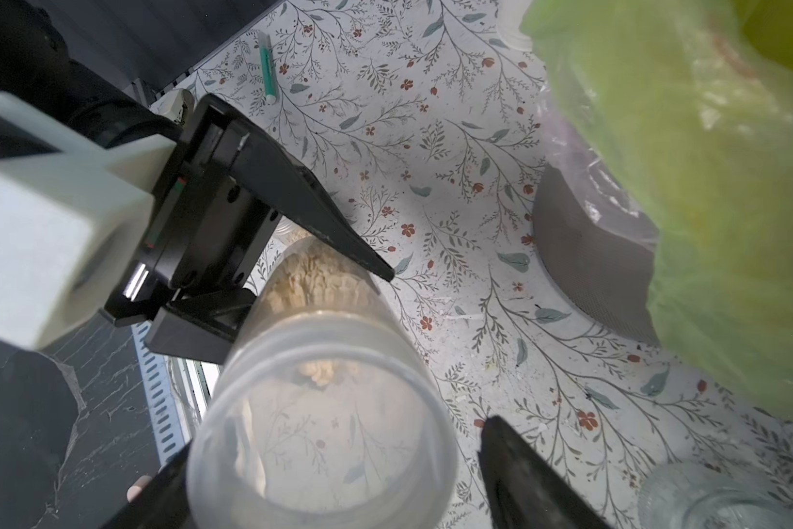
**Is the yellow-green bag at x=709, y=124 located on the left relative to the gripper in this image?**
no

**Along the direction of approach, how far does the yellow-green bag at x=709, y=124 lie ahead of the tips, in centimetres? Answer in a sentence.**
Ignoring sideways offset, the yellow-green bag at x=709, y=124 is ahead of the fingertips along the gripper's pointing direction by 2.7 centimetres.

**From the wrist camera's point of view, how high or low is the yellow-green bag at x=709, y=124 relative to the gripper's aim, in centimetres? Answer in a sentence.**
Relative to where the jaws point in the wrist view, the yellow-green bag at x=709, y=124 is 7.7 centimetres up.

